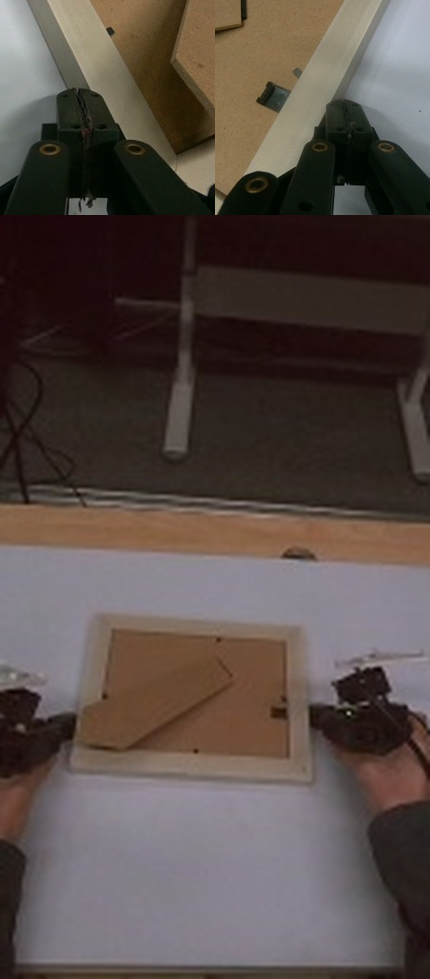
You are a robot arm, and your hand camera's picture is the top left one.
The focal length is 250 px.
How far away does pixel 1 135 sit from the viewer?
0.119 metres

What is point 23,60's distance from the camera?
14.1 centimetres

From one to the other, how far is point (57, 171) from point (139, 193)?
0.020 m

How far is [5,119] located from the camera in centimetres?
12.3

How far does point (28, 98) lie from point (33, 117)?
0.012 metres

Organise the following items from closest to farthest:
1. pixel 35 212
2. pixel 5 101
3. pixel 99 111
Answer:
1. pixel 35 212
2. pixel 99 111
3. pixel 5 101

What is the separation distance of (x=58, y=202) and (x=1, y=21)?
5.16 inches

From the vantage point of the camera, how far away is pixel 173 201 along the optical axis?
0.058m

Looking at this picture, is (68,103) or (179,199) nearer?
(179,199)

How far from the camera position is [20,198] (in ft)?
0.172

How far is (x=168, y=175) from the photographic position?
6.7 centimetres

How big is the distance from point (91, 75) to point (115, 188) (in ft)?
0.183

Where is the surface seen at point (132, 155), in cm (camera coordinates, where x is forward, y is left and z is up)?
(7.4, -0.7, -1.4)

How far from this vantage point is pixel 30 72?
14.0cm

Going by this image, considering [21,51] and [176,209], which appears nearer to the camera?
[176,209]

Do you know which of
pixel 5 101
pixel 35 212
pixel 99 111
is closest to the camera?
pixel 35 212

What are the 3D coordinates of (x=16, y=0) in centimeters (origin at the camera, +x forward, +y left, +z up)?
(15.5, 6.0, 7.2)

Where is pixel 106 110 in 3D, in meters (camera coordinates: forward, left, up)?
(0.092, 0.001, -0.001)

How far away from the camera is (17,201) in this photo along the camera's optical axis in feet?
0.169

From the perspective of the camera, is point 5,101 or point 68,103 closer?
point 68,103

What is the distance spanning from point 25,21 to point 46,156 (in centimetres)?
11.6

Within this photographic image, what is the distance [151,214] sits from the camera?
5.6cm
